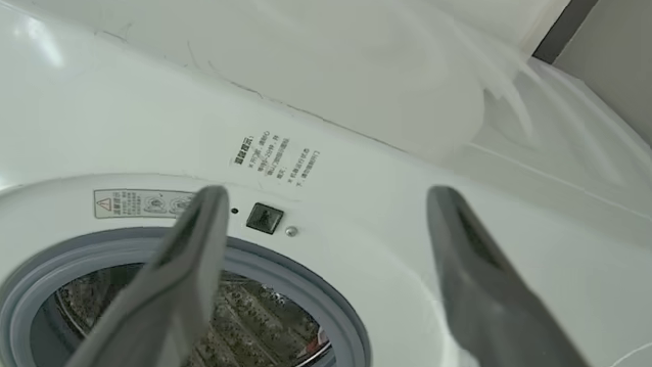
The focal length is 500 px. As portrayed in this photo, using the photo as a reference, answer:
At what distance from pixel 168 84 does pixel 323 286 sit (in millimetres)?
212

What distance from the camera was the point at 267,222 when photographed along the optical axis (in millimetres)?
374

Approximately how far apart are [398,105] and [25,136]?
0.827 ft

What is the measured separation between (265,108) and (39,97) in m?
0.132

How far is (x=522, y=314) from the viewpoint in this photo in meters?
0.079

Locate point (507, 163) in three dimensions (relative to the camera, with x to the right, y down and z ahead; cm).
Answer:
(13.9, -1.6, 38.8)

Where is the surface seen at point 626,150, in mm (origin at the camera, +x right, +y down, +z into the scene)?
(362, -40, 605)

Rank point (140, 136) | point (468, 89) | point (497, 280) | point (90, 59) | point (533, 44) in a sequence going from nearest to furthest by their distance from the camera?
1. point (497, 280)
2. point (90, 59)
3. point (140, 136)
4. point (468, 89)
5. point (533, 44)

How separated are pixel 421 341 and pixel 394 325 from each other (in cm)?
3.4

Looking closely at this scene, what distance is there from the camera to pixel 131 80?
28.6cm

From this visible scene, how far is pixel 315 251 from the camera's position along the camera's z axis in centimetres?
39.3

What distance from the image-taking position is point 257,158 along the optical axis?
318mm

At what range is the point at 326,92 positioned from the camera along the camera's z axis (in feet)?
1.115

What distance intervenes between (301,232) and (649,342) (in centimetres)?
32.4

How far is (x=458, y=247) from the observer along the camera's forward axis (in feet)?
0.314

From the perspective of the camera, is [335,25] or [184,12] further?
[335,25]

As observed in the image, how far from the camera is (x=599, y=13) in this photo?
85.7cm

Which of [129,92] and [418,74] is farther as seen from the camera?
[418,74]

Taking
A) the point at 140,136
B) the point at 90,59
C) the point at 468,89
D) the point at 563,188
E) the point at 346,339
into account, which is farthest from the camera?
the point at 468,89

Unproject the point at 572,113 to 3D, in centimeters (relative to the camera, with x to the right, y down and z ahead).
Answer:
(31.1, -8.8, 63.6)

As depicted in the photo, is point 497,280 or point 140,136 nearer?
point 497,280

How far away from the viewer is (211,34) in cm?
32.9

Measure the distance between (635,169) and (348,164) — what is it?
0.396m
